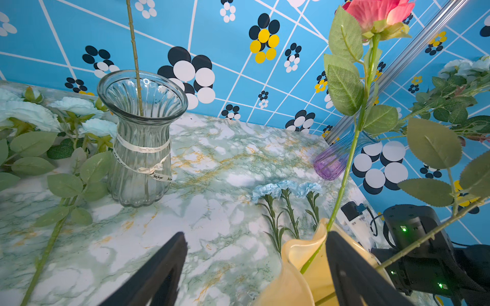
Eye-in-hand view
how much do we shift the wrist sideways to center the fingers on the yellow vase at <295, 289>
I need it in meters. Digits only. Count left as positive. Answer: -0.036
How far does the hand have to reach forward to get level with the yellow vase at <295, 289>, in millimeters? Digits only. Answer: 16
